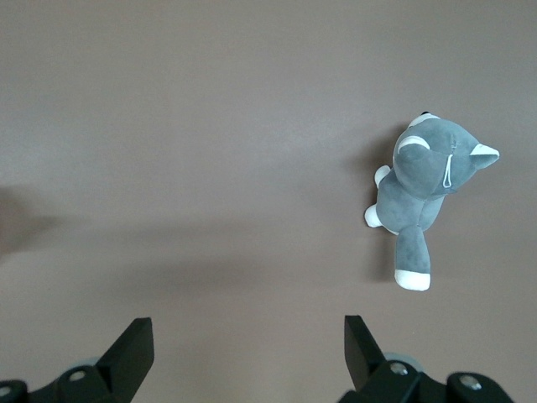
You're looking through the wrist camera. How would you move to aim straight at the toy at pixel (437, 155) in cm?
The offset is 24.1 centimetres right and 9.1 centimetres up.
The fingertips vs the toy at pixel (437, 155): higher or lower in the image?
In the image, the fingertips appear lower than the toy at pixel (437, 155).
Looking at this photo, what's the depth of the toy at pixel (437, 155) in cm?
It's 44.0 centimetres away.
